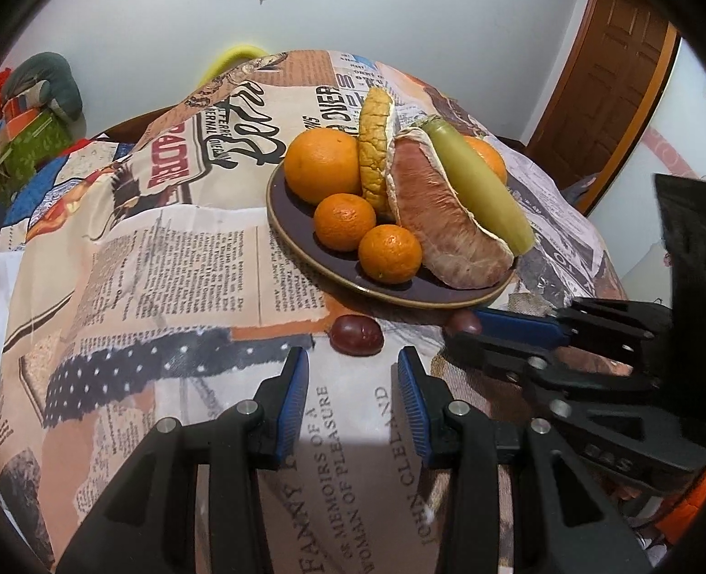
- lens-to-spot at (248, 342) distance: 5.0 inches
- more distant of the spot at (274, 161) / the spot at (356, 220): The spot at (274, 161)
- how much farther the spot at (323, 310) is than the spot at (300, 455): 1.9 inches
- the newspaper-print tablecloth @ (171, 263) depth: 5.6 inches
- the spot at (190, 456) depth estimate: 2.4 inches
